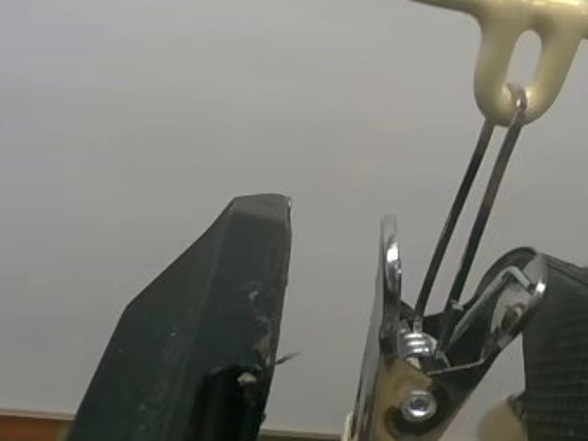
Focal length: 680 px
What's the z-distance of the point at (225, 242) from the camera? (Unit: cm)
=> 8.1
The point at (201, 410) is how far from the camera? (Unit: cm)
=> 6.6
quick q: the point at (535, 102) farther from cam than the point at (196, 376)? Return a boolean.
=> True
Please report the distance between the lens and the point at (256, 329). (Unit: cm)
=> 6.9
